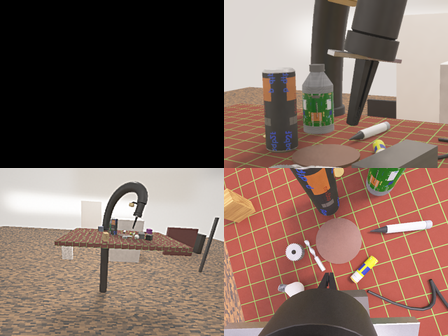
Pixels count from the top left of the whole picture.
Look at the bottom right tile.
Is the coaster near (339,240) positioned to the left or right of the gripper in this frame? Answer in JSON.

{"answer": "right"}

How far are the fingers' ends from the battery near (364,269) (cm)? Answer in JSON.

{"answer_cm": 7.8}

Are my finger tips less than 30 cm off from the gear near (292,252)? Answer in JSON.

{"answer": true}

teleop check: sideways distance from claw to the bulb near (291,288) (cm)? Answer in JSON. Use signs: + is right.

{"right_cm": -8.0}

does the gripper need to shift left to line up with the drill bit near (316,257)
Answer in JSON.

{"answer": true}

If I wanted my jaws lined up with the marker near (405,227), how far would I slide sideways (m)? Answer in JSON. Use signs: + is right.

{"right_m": 0.148}

